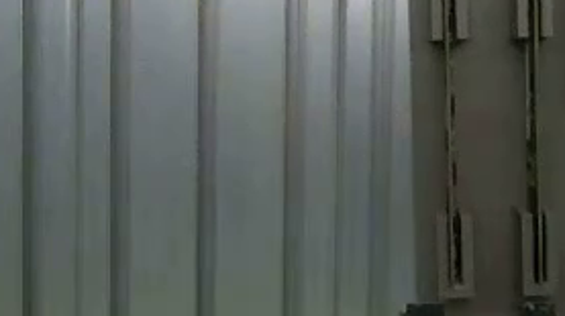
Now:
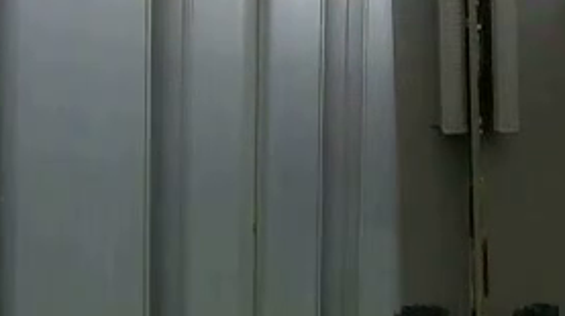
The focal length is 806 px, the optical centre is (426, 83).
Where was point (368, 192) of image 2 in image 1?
[396, 77]
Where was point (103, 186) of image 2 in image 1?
[263, 74]
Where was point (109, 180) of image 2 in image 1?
[266, 71]
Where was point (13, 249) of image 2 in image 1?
[218, 106]
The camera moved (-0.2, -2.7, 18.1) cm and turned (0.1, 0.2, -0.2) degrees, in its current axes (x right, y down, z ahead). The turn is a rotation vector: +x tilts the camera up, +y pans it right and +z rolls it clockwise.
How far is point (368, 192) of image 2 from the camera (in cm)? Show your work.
In image 1: (396, 77)
Lens distortion: small
Without the rotation = (396, 77) rotated by (-0.1, -0.2, 0.2) degrees = (393, 78)
Shift in y = 78 - 192 = -114 px
Pixels from centre = 78 - 83 = -5 px
Depth = (focal length * move down - pixels from centre * move ahead) / shift = (806 * (-2.7) - (-5) * 18.1) / (-114) = (-2176.2 - (-90.5)) / (-114) = -2085.7 / (-114) = 18.3 cm
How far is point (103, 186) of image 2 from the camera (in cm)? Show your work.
In image 1: (263, 74)
Lens distortion: small
Without the rotation = (263, 74) rotated by (-0.1, -0.2, 0.2) degrees = (260, 75)
Shift in x = 260 - 103 = 157 px
Pixels from centre = 260 - 426 = -166 px
Depth = (focal length * move right - pixels from centre * move ahead) / shift = (806 * (-0.2) - (-166) * 18.1) / 157 = (-161.2 - (-3004.6)) / 157 = 2843.4 / 157 = 18.1 cm
